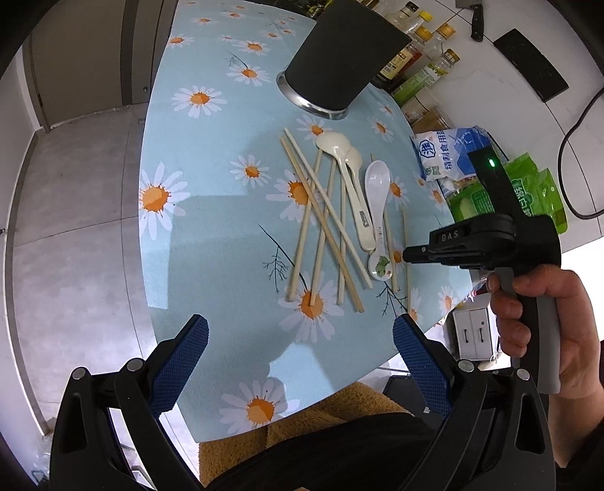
The camera's distance to the spot at pixel 211,147 comes out to 19 cm.
The camera's distance to the spot at pixel 204,155 comes out to 19 cm.
The camera's distance to the spot at pixel 277,67 comes out to 28 cm.
The camera's distance to the spot at pixel 481,115 comes out to 31 cm.
The camera's distance to the spot at pixel 360,89 comes out to 25 cm.
The camera's distance to the spot at pixel 366,215 comes out to 25 cm.
Relative to the camera, the spot at pixel 449,246 sits at a depth of 17 cm.
The estimated distance from the spot at pixel 277,67 to the spot at pixel 360,89 is 14 cm.
